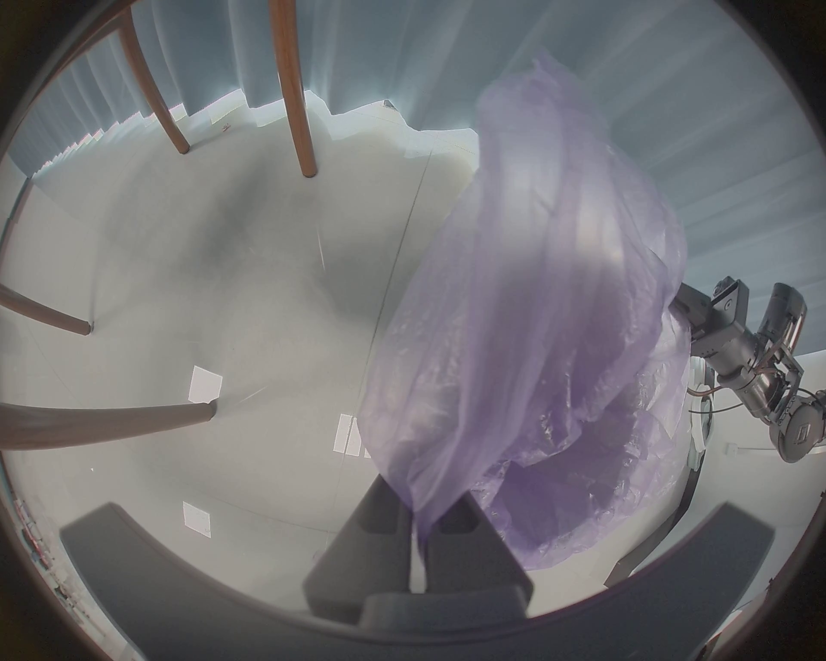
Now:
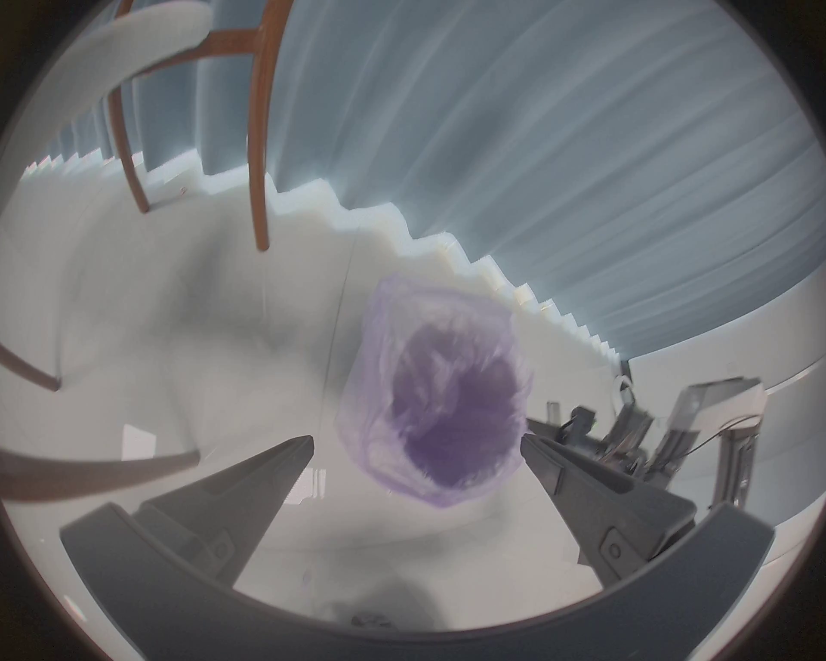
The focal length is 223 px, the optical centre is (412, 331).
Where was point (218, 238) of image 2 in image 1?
[263, 165]
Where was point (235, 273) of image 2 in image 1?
[278, 199]
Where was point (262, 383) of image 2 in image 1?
[297, 326]
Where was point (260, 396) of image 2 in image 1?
[293, 342]
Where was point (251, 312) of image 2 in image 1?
[292, 241]
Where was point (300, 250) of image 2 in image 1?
[357, 173]
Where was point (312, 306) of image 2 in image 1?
[368, 236]
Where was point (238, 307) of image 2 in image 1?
[278, 236]
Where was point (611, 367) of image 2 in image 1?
[698, 369]
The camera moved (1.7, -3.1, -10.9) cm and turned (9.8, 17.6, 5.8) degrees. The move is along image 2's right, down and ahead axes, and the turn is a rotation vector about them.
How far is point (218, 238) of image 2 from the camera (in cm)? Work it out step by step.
In image 1: (263, 165)
Lens distortion: too large to triangulate
Depth by eye ≈ 36.0 cm
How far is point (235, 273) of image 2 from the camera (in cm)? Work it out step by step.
In image 1: (278, 199)
Lens distortion: too large to triangulate
Depth by eye ≈ 36.5 cm
